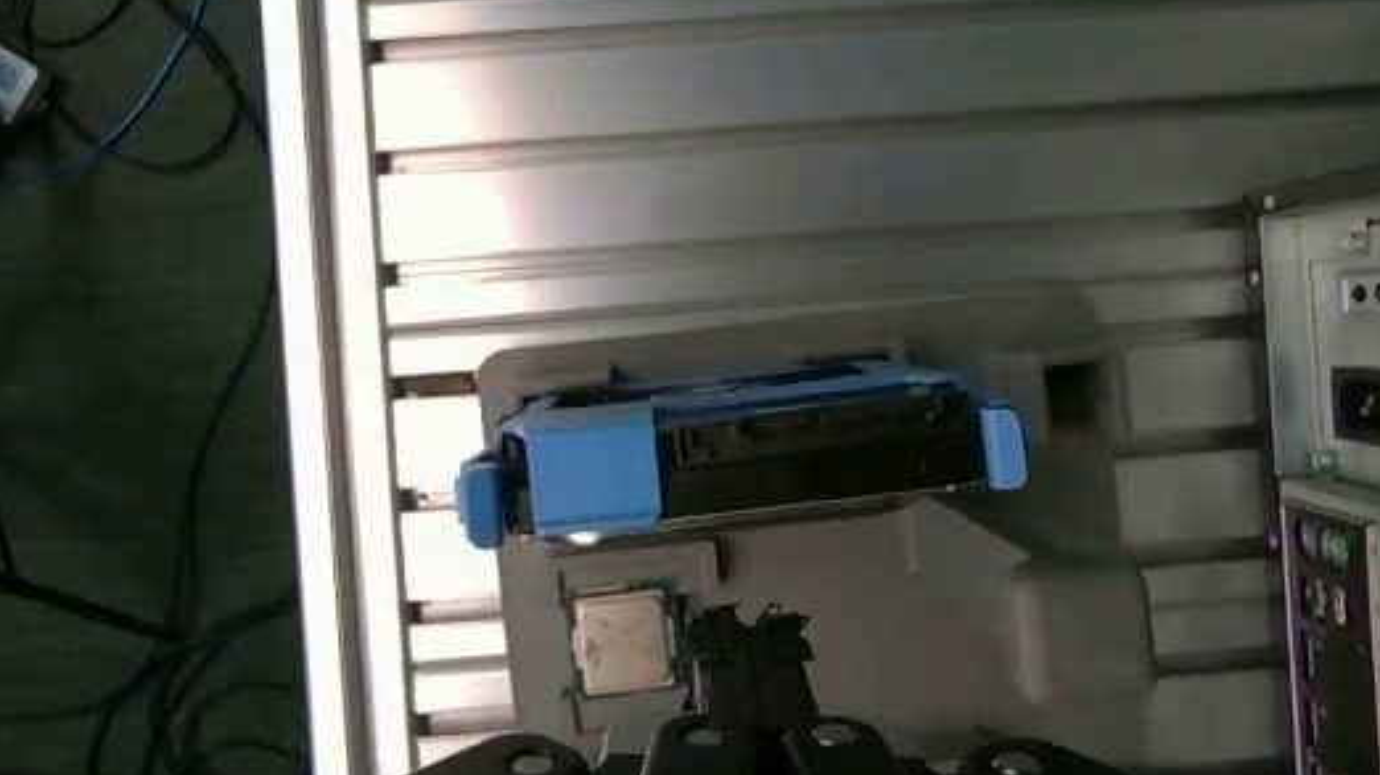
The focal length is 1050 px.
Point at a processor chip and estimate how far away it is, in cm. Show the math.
Pixel: (622, 638)
Edge pixels: (623, 591), (623, 691)
Apparent size = 691 - 591 = 100 px
Actual size ~ 3.4 cm
Depth = focal length * actual size / apparent size = 1050 * 3.4 / 100 = 35.7 cm
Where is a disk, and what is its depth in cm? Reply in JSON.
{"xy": [738, 464], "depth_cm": 21.6}
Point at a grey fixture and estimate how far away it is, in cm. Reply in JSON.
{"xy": [1016, 601], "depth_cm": 22.9}
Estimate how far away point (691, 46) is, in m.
0.372
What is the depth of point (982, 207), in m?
0.373
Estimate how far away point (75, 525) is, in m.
1.156
